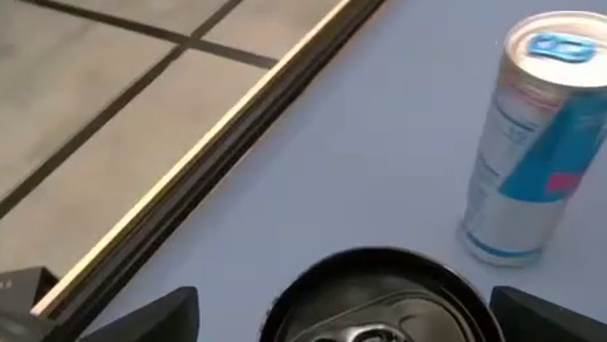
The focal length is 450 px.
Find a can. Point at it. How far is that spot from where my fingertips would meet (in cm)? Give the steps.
Where the fingertips would meet: at (344, 307), depth ≈ 11.0 cm
Can: at (576, 55), depth ≈ 17.8 cm
Ahead = object depth - fingertip depth = 17.8 - 11.0 = 6.8 cm
Right of the fingertips ≈ 10.0 cm
Down from the fingertips ≈ -9.0 cm
Distance = √(ahead² + right² + down²) = √(6.8² + 10.0² + (-9.0)²) = 15.1 cm
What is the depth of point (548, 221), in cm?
23.2
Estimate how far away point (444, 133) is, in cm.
35.0
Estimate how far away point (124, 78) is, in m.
1.863
